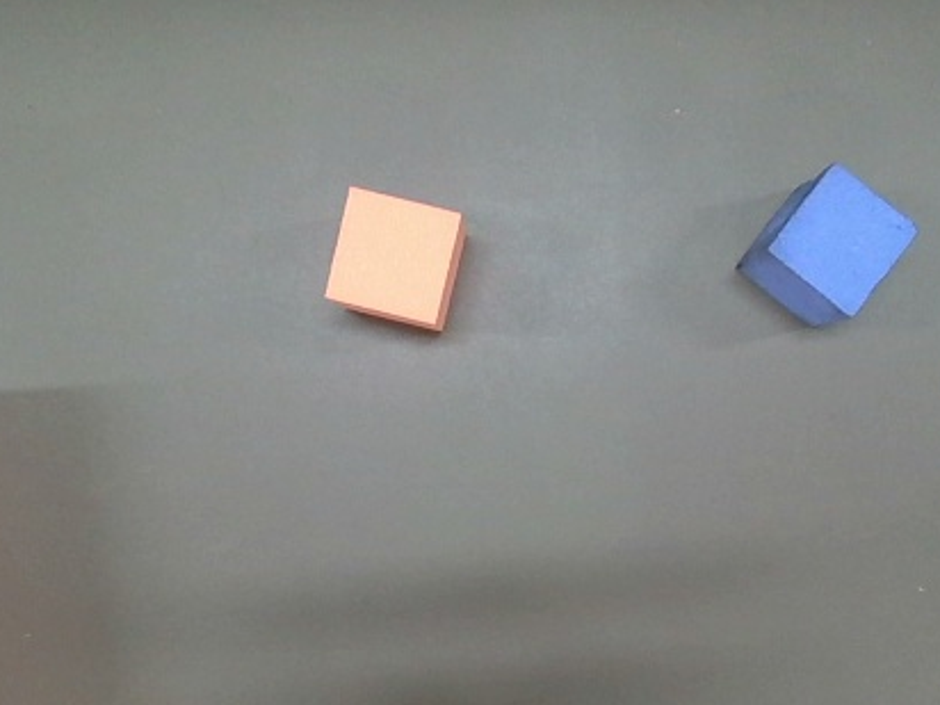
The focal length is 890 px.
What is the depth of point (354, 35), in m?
0.503
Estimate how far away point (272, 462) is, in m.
0.524
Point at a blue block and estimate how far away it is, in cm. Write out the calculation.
Location: (838, 238)
Endpoints: (784, 303), (871, 193)
Size in pixels = sqrt((871 - 784)^2 + (303 - 193)^2) = 140 px
Actual size ≈ 7.3 cm
Distance = focal length * actual size / size in pixels = 890 * 7.3 / 140 = 46.4 cm
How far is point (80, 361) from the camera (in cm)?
51.7
